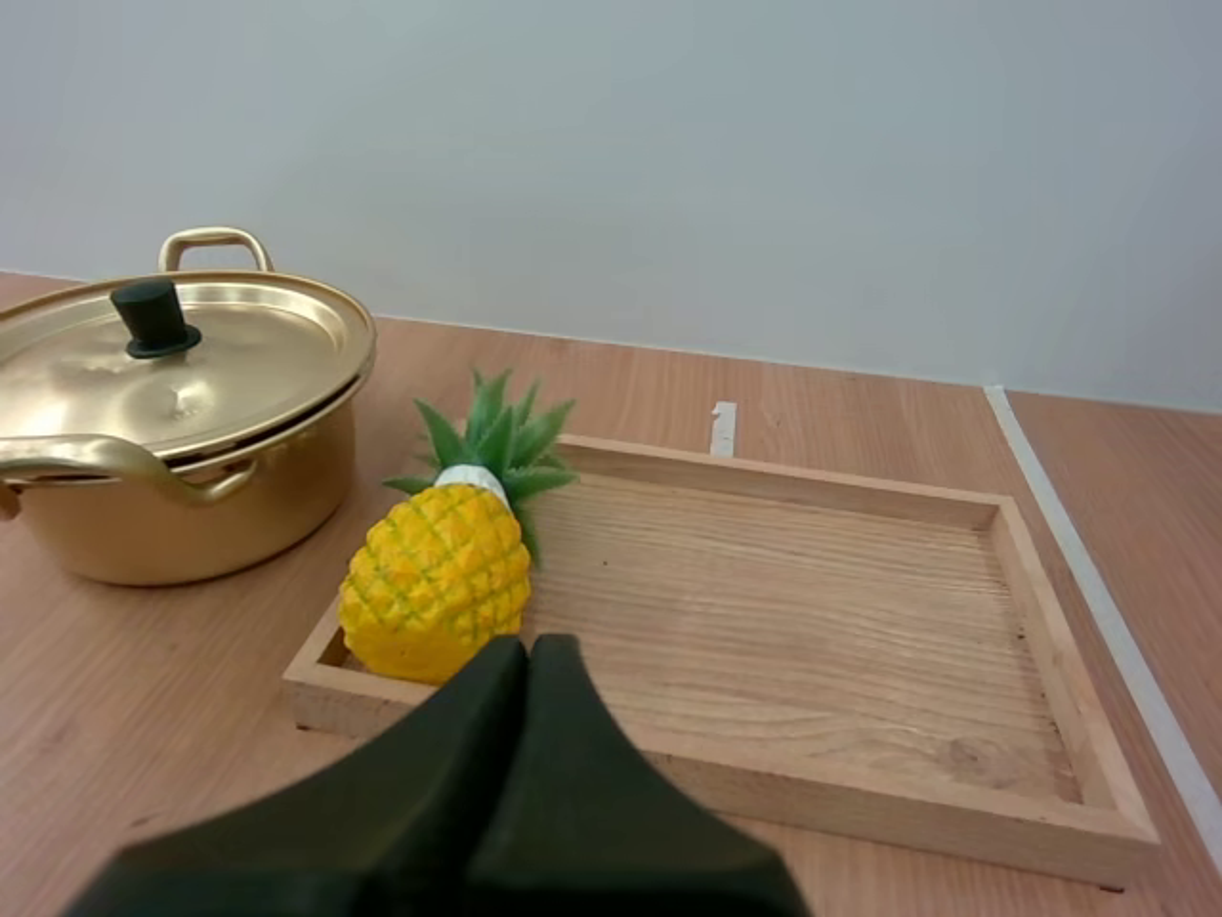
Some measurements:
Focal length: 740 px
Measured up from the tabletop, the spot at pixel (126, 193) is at seven centimetres.
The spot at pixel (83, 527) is four centimetres above the tabletop.
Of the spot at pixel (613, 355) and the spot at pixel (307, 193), the spot at pixel (613, 355) is lower.
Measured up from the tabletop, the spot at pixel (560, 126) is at thirteen centimetres.
